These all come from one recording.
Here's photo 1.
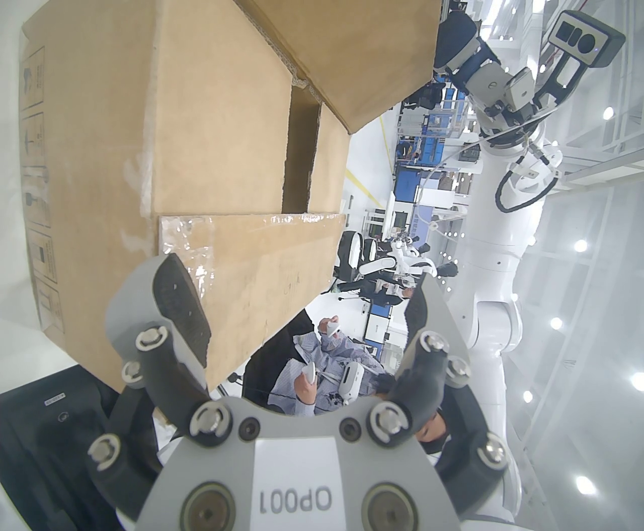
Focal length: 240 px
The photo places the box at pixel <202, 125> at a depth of 4.8 inches.
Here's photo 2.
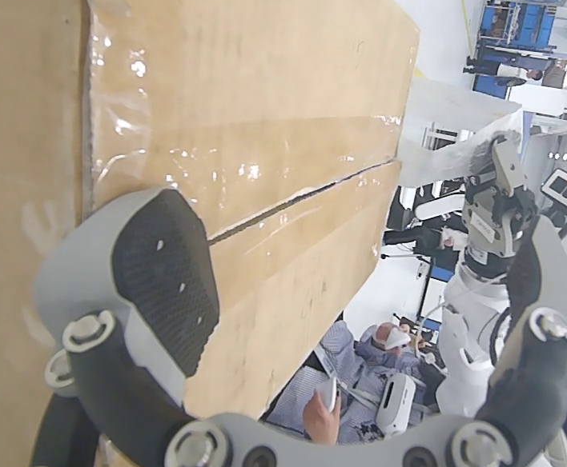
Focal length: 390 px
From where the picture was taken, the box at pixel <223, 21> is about 4.3 inches away.
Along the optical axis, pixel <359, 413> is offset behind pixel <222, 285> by 34.2 inches.
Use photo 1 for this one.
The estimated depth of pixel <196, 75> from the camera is 4.5 inches.
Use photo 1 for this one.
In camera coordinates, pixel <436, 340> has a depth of 3.2 inches.
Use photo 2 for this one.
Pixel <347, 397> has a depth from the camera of 41.7 inches.
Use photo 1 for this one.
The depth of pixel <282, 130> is 7.5 inches.
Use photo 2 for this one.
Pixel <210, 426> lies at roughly 2.7 inches from the camera.
